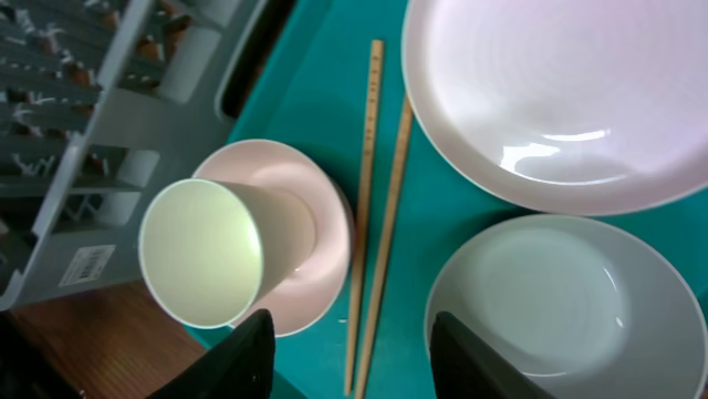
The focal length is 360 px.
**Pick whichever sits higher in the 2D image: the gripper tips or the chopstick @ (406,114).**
The chopstick @ (406,114)

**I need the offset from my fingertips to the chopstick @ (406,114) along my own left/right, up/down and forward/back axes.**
Right: 0.034 m, then up: 0.025 m, then forward: 0.155 m

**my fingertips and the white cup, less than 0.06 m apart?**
Nope

